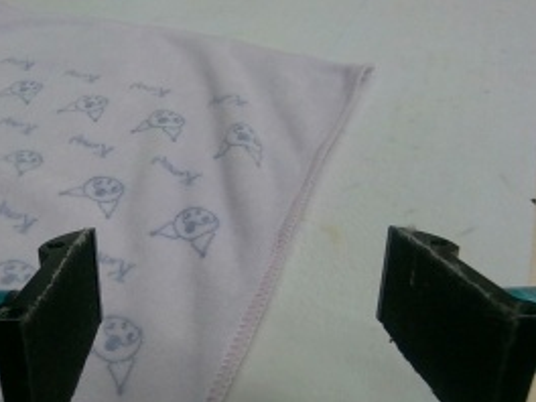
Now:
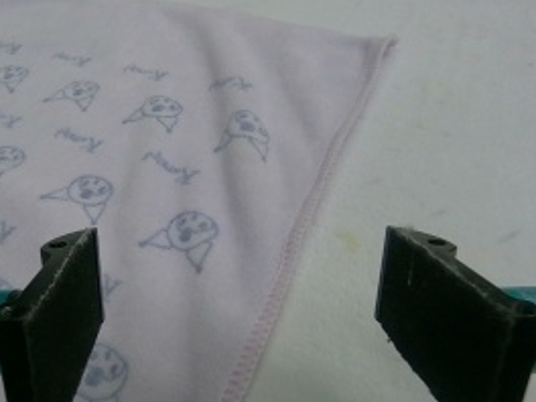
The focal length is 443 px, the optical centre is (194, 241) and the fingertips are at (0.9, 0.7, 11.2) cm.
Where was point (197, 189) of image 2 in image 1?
[200, 189]
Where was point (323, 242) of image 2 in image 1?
[310, 234]
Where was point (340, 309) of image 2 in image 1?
[324, 289]
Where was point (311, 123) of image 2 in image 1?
[299, 136]
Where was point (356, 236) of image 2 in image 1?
[338, 230]
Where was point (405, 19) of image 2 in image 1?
[380, 50]
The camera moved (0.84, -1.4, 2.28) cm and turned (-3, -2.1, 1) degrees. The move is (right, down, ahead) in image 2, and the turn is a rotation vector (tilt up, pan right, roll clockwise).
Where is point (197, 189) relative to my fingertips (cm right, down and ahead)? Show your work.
In image 1: (200, 189)
Lens distortion: small
Corrected for the turn = (200, 189) rotated by (3, 2.1, -1) degrees = (215, 165)
Parallax in y = 165 - 189 = -24 px
Pixels from centre = 165 - 241 = -76 px
Depth = (focal length · move down - pixels from centre · move ahead) / parallax = (443 · (-1.4) - (-76) · 2.28) / (-24) = (-620.2 - (-173.28)) / (-24) = -446.92 / (-24) = 18.6 cm
Right of the camera = (x - centre x) · depth / focal length = (197 - 194) · 18.6 / 443 = 0.1 cm
Down from the camera = (y - centre y) · depth / focal length = (189 - 241) · 18.6 / 443 = -2.2 cm
From the fingertips = (right, down, depth) - fingertips = (0.1, -2.2, 18.6) - (0.9, 0.7, 11.2) = (-0.8, -2.9, 7.4) cm
Between the fingers? no
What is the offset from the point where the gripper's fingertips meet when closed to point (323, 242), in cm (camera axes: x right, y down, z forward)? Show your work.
In image 1: (310, 234)
Lens distortion: small
Corrected for the turn = (310, 234) rotated by (3, 2.1, -1) degrees = (327, 208)
Parallax in y = 208 - 242 = -34 px
Pixels from centre = 208 - 241 = -33 px
Depth = (focal length · move down - pixels from centre · move ahead) / parallax = (443 · (-1.4) - (-33) · 2.28) / (-34) = (-620.2 - (-75.24)) / (-34) = -544.96 / (-34) = 16.0 cm
Right of the camera = (x - centre x) · depth / focal length = (323 - 194) · 16.0 / 443 = 4.7 cm
Down from the camera = (y - centre y) · depth / focal length = (242 - 241) · 16.0 / 443 = 0.0 cm
From the fingertips = (right, down, depth) - fingertips = (4.7, 0.0, 16.0) - (0.9, 0.7, 11.2) = (3.8, -0.7, 4.8) cm
Between the fingers? no
